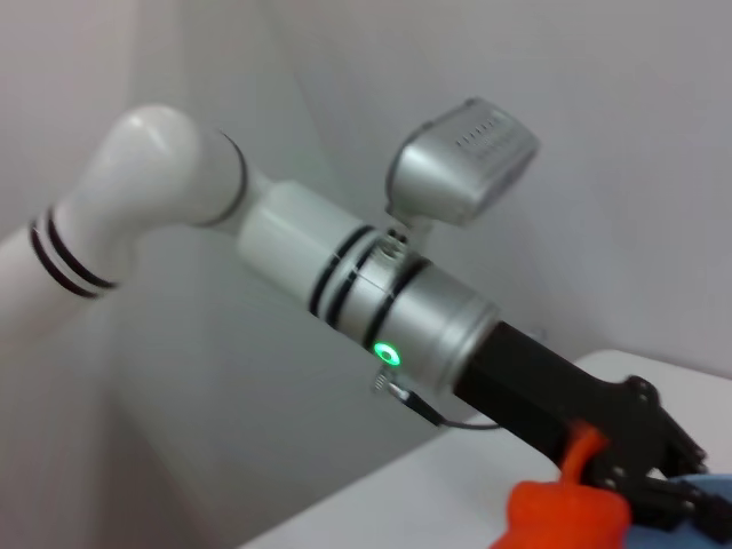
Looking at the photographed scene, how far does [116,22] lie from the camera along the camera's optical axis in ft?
4.368

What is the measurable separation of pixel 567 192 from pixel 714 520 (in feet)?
1.558

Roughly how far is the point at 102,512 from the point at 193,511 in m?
0.205

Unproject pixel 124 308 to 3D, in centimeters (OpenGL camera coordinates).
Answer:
(-54.5, -7.0, -152.1)

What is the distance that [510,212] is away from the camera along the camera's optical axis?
35.58 inches

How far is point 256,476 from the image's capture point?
1627 millimetres

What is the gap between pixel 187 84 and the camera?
1382 millimetres

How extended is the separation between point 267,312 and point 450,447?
0.777 metres

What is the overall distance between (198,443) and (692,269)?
4.024 feet

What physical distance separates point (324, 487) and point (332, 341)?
0.374m

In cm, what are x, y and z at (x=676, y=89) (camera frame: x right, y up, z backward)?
(25.6, 15.8, -59.2)

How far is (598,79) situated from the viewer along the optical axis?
26.00 inches

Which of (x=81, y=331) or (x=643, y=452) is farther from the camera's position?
(x=81, y=331)

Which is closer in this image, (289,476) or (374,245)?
(374,245)

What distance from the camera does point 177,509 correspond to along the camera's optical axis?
1642mm

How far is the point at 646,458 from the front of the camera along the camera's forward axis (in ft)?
1.284

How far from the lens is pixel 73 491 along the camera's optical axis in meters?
1.586

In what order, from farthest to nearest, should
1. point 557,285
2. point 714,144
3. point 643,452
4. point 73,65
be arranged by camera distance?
point 73,65, point 557,285, point 714,144, point 643,452

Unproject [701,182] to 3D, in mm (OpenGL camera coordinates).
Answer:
(290, 83, -619)

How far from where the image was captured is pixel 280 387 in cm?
156.1

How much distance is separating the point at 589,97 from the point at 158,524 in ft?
4.658

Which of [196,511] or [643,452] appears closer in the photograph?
[643,452]

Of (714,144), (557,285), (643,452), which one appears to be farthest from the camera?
(557,285)
